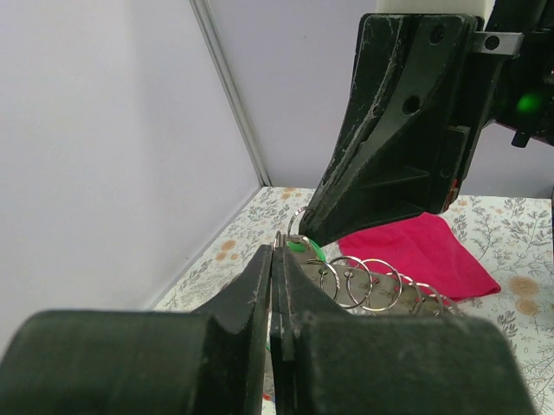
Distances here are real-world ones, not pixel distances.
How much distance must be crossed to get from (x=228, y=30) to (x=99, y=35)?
1.036 ft

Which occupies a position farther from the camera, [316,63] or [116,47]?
[316,63]

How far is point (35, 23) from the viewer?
1.805ft

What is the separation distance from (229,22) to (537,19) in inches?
29.90

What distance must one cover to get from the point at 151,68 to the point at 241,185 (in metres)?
0.405

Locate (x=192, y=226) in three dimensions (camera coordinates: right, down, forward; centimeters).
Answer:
(-22.3, 3.9, 86.9)

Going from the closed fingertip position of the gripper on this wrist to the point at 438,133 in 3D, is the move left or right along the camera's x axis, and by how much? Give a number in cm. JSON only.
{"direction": "right", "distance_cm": 8.5}

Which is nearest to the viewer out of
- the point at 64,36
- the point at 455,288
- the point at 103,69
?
the point at 455,288

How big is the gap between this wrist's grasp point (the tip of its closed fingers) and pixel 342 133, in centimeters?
7.1

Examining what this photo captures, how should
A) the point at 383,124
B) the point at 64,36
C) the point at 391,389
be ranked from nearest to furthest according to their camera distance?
the point at 391,389 < the point at 383,124 < the point at 64,36

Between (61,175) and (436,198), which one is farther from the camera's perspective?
(61,175)

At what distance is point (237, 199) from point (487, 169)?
646mm

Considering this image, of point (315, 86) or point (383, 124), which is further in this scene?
point (315, 86)

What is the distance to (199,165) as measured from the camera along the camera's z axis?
0.872 m

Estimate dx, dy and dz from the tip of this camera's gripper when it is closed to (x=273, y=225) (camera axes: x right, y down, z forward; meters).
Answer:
(-0.012, 0.015, 0.713)

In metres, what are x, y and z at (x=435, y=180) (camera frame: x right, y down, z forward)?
(0.085, -0.017, 0.182)

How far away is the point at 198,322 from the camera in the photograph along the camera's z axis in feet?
0.108

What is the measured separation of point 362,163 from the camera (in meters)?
0.157

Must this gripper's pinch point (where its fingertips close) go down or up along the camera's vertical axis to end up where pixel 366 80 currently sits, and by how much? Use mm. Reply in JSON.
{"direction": "up", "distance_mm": 86}

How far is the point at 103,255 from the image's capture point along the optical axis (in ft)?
2.227

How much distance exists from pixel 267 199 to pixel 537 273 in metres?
0.645

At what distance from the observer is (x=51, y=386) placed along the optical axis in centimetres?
2.9

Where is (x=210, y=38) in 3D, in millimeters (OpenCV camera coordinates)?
(-174, -441, 849)

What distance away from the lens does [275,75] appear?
2.780 ft

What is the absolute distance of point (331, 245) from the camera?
732 mm

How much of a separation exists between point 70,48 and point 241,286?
2.275 ft

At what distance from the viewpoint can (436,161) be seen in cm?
17.7
